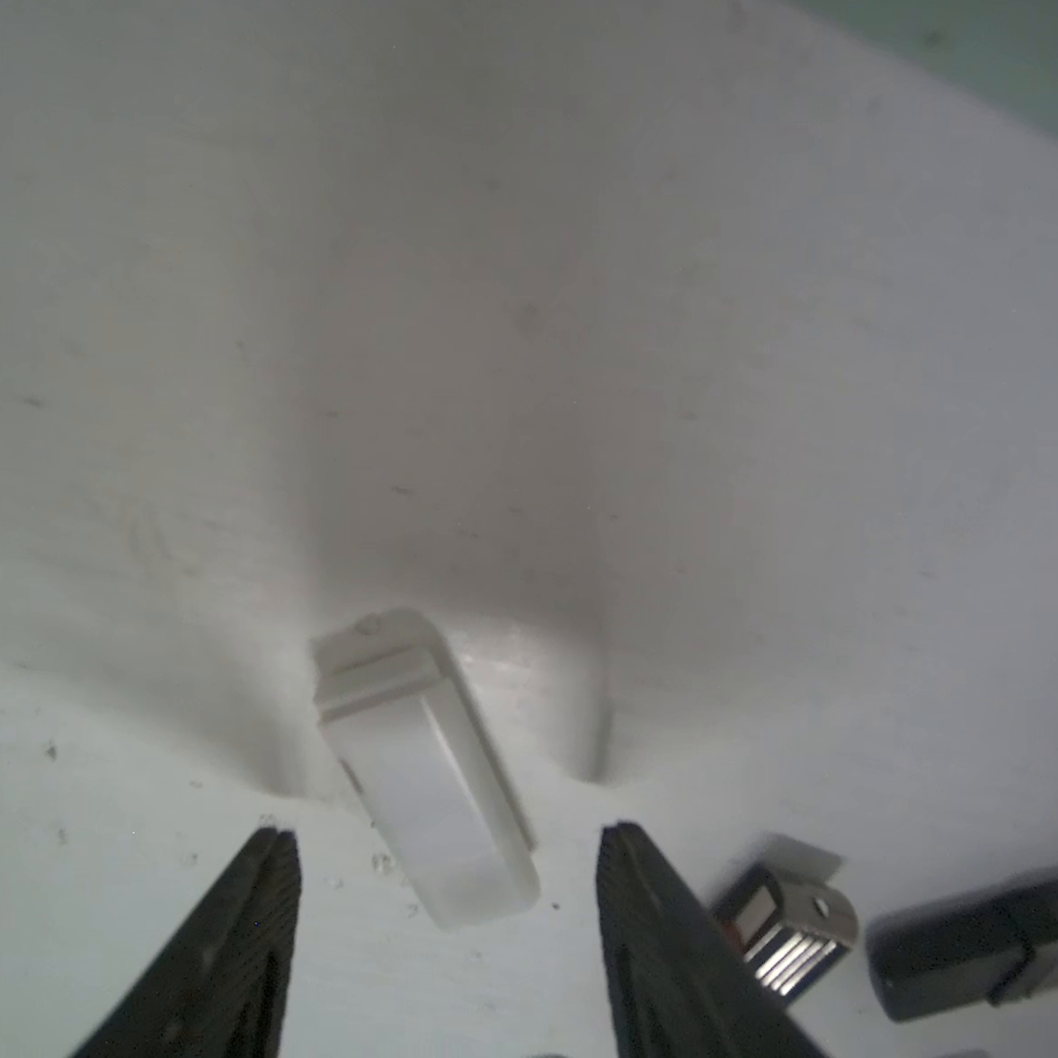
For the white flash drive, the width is 24 mm.
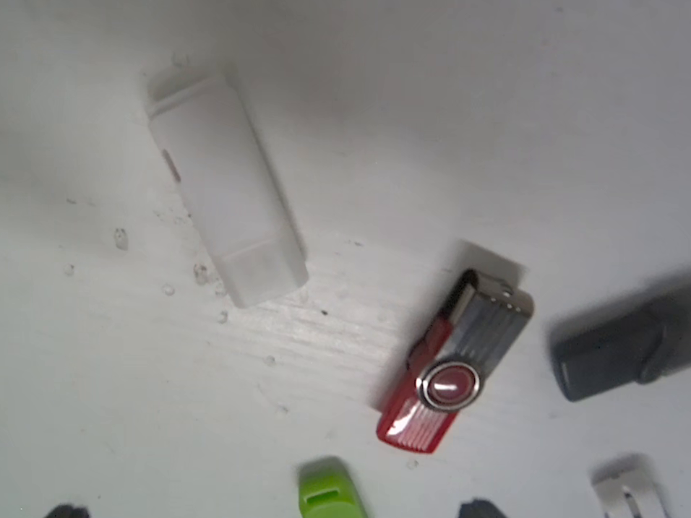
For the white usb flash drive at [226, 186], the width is 23 mm.
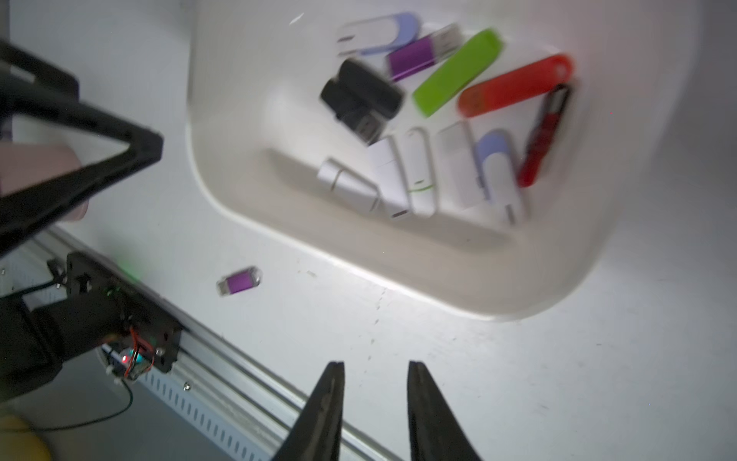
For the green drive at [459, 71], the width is 20 mm.
